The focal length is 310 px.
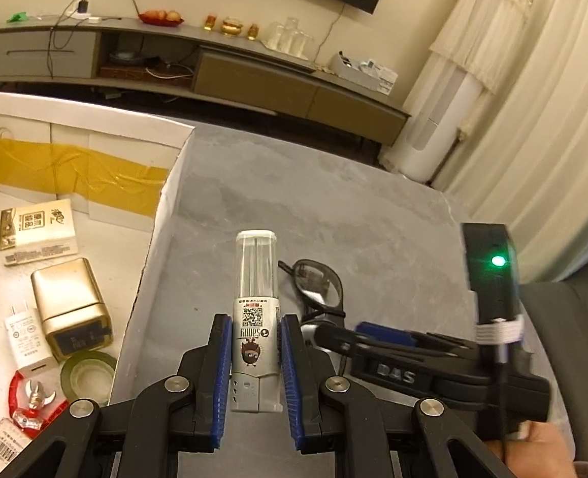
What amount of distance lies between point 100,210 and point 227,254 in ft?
0.441

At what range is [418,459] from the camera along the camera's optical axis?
2.31 inches

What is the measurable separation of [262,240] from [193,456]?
155mm

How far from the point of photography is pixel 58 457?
43 mm

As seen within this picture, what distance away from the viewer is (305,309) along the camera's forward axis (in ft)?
0.974

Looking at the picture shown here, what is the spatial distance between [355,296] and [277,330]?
23.1 centimetres

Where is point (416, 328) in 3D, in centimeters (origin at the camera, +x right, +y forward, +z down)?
(14.7, 34.0, 10.3)

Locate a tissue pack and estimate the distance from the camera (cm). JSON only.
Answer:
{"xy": [36, 231], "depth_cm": 19.8}

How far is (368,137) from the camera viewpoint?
1.671 meters

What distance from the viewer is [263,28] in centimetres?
142.6

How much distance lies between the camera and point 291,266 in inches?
12.92

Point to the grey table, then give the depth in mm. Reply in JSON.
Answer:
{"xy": [307, 190], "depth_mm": 455}

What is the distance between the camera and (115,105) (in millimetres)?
1286

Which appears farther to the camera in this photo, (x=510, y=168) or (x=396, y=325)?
(x=510, y=168)

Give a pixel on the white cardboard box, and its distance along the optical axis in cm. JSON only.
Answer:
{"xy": [88, 129], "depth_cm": 20.6}

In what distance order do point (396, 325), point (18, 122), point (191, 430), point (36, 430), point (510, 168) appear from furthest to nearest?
point (510, 168) > point (396, 325) > point (18, 122) > point (36, 430) > point (191, 430)

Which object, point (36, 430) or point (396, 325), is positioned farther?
point (396, 325)

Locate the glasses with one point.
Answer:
(319, 285)

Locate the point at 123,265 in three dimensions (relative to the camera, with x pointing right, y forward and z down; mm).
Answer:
(-148, 244, 24)

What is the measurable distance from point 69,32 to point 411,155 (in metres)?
1.907

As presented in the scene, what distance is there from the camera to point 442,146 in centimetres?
172.1
